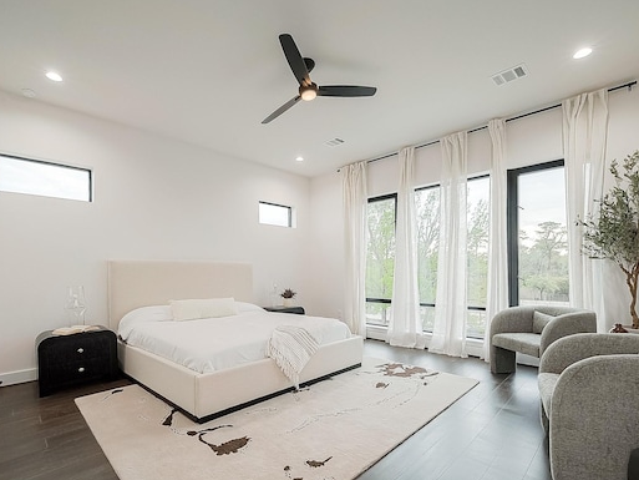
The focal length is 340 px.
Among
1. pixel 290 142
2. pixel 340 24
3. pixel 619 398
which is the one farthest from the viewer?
pixel 290 142

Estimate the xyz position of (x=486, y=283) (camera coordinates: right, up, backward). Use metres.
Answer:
(2.29, -0.61, -4.80)

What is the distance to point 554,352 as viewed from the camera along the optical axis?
257cm

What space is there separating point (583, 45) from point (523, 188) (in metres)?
1.91

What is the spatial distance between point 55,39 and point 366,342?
5488 millimetres

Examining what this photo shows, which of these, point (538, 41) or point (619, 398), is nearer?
point (619, 398)

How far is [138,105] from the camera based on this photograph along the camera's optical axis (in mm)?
3961

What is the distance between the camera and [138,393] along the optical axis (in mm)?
3253

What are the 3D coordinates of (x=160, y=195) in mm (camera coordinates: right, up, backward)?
(-2331, 649, -4837)

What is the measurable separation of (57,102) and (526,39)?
4.88 meters

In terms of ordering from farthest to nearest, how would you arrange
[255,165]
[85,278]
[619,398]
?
[255,165] > [85,278] > [619,398]

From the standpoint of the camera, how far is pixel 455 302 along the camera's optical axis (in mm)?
4906

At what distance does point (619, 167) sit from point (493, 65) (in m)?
1.85

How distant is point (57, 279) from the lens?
12.5 feet

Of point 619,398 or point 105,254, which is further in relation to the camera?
point 105,254

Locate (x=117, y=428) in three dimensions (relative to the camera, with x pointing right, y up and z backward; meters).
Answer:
(-1.57, -1.46, -2.54)

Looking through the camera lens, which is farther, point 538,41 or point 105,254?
point 105,254

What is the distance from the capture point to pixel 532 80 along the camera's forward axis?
369 cm

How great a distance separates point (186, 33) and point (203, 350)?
104 inches

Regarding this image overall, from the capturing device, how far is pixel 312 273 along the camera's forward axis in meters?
7.03

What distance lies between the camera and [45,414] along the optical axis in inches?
109

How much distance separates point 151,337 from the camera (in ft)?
11.2

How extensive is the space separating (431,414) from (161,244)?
3991 millimetres
